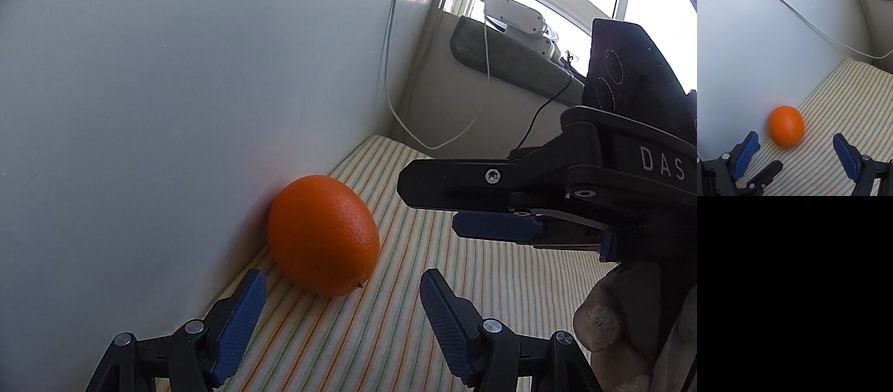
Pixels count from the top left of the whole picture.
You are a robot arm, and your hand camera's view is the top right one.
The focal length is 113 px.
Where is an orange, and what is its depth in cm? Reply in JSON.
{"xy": [786, 126], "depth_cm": 16.8}
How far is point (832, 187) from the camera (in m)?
0.110
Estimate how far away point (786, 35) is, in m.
0.156
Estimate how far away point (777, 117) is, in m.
0.174
